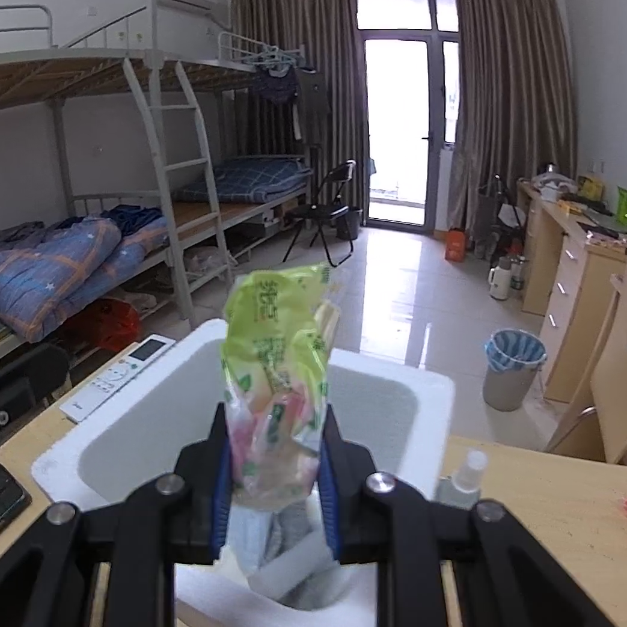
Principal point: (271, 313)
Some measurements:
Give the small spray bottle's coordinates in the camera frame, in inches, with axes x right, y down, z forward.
(4.6, 4.2, 7.6)
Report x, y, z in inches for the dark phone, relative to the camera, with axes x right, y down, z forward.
(-11.0, 7.0, 11.0)
